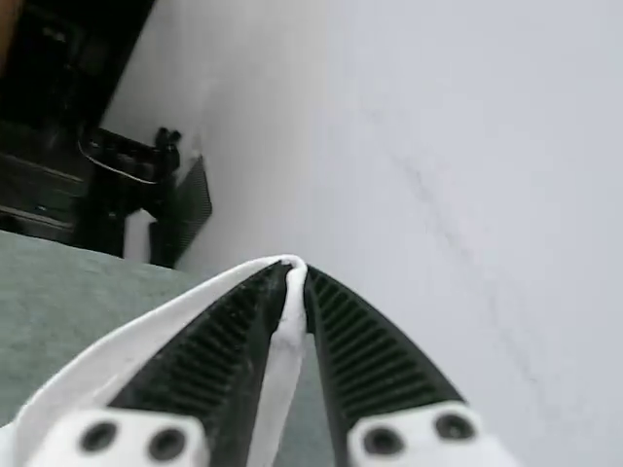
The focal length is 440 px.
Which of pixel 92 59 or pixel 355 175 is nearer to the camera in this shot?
pixel 355 175

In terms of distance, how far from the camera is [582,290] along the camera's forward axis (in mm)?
419

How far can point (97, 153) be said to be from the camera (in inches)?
71.54

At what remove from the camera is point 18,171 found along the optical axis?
5.922 feet

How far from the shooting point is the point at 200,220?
1293 millimetres

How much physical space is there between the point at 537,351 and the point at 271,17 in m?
1.063

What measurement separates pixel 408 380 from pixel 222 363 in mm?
39

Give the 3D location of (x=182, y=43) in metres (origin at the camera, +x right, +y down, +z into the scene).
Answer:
(-0.443, -0.658, 1.589)

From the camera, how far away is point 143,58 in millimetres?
1763

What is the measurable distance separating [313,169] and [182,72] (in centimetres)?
101.1

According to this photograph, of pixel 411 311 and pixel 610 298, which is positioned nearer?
pixel 610 298

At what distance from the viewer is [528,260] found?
0.469 metres

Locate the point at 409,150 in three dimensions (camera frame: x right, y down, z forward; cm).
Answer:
(15.2, -11.3, 65.0)

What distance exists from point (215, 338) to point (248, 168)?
1.030 m

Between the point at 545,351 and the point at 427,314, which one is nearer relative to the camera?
the point at 545,351

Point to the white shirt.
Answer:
(282,340)

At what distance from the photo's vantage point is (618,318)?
389 mm

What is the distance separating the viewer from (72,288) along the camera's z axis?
1.560 feet
